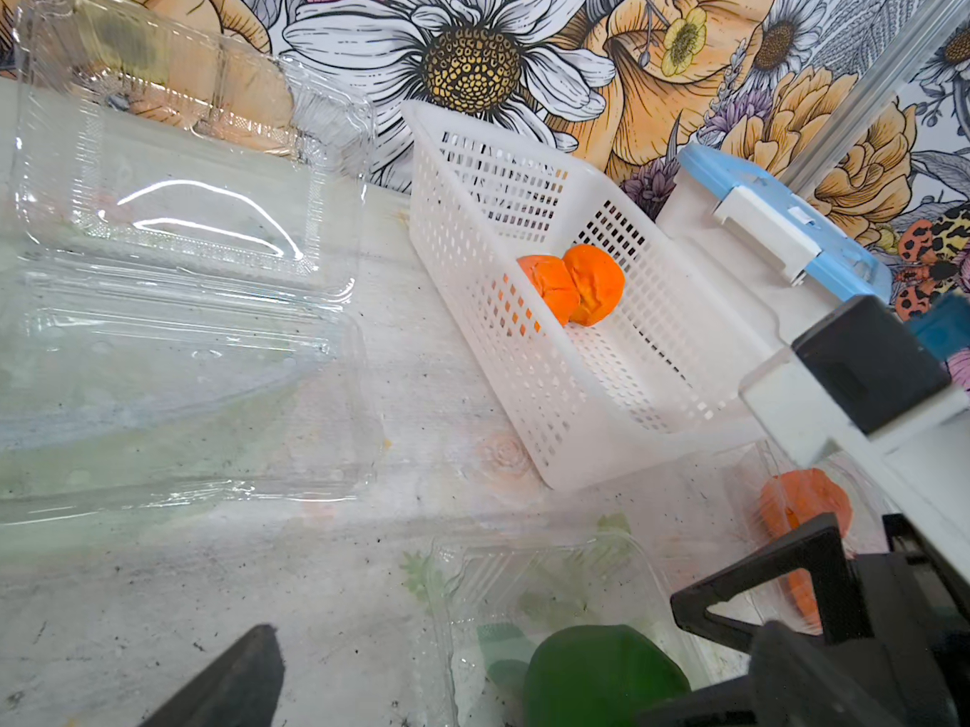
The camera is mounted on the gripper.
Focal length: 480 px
Looking down the gripper's axis, the fingertips are behind the white basket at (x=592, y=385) by 16.6 cm.
The lateral move that lines the hand up with the orange at (x=597, y=275) is 7.1 cm to the right.
The white basket lies to the gripper's right.
The TCP must translate sideways to align with the container at (x=516, y=589), by 0.4 cm to the left.
The along-axis distance from the fingertips to the orange at (x=597, y=275) works out to 38.8 cm.
